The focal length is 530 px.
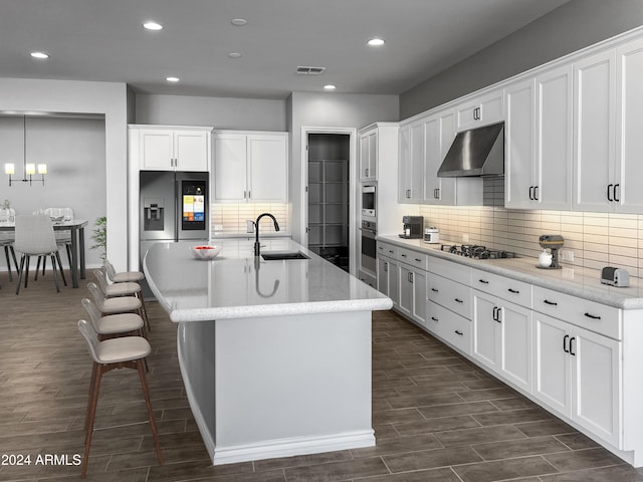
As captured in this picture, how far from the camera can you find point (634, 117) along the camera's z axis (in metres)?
2.97

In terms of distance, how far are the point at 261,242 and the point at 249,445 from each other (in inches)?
128

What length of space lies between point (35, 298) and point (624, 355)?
6.90 meters

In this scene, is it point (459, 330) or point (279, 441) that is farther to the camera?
point (459, 330)

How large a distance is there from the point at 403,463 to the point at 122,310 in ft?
7.44

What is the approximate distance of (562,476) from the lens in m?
2.62

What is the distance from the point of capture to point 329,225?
8773 millimetres

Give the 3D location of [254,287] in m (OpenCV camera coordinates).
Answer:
(-0.38, 0.26, 2.98)

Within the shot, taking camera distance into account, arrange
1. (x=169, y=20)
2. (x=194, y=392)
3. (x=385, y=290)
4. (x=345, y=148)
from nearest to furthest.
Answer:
(x=194, y=392) < (x=169, y=20) < (x=385, y=290) < (x=345, y=148)

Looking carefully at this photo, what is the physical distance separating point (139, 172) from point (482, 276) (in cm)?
474

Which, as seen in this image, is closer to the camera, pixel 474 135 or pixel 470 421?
pixel 470 421

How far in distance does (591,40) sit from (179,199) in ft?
16.4

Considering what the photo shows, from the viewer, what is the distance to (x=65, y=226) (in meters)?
7.68

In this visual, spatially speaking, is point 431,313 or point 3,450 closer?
point 3,450

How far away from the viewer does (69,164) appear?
9.41 metres

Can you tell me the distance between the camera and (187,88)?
7027 mm

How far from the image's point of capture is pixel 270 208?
7.73 metres

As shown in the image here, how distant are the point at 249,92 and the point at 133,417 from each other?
5073 millimetres

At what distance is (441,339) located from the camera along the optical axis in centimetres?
491

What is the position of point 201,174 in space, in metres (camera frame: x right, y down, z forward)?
(-1.60, -0.89, 7.00)

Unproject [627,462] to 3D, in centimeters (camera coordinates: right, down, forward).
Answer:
(160, 116, 275)

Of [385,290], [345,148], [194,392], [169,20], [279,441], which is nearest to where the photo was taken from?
[279,441]

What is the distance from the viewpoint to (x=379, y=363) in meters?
4.42
